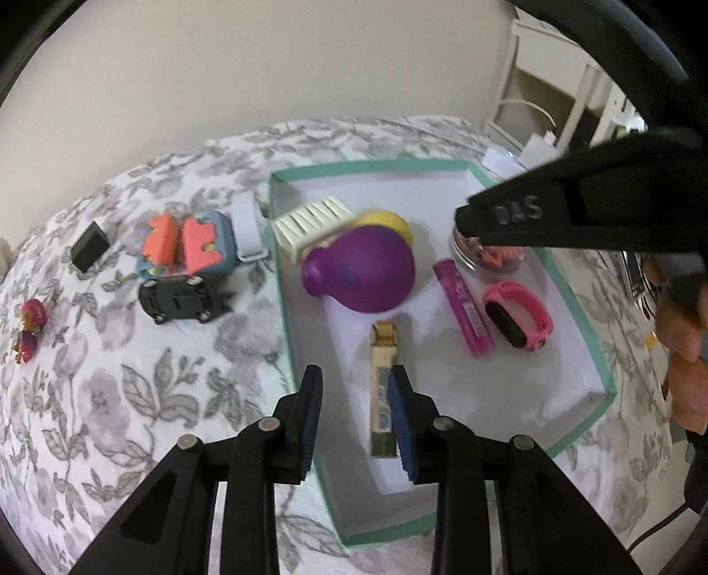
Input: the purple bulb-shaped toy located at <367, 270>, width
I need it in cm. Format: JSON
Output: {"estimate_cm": 6.8}
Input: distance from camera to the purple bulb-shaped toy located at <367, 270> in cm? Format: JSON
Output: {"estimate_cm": 15.0}
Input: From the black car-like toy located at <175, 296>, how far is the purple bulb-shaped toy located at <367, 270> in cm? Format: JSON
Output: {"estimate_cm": 13.7}
